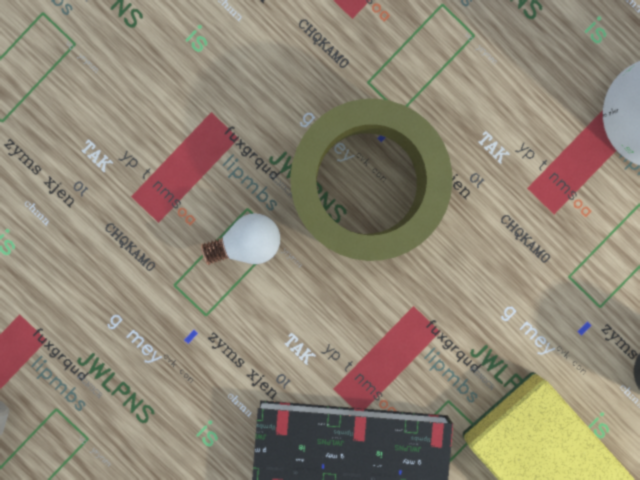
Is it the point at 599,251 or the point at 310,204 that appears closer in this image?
the point at 310,204

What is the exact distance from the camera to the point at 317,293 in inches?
19.87

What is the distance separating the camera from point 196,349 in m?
0.506

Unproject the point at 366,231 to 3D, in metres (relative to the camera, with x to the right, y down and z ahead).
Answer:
(0.035, -0.006, 0.503)

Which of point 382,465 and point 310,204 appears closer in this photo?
point 310,204

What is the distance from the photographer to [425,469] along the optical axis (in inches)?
19.16

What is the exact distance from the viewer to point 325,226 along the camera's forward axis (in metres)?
0.455

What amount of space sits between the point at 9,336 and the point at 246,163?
22.4cm

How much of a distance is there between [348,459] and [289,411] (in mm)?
56

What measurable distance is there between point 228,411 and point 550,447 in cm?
23.9

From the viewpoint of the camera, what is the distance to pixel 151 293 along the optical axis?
1.656 feet

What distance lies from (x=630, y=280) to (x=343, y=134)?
24.6 centimetres

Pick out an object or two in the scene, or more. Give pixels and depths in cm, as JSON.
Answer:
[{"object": "bulb", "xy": [245, 241], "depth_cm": 46.7}]

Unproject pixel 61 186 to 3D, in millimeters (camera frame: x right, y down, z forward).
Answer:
(-196, -41, 502)

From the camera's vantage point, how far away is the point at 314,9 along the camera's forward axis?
0.498 metres

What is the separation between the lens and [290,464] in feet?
1.597

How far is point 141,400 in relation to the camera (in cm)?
50.7

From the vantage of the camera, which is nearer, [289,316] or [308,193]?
[308,193]
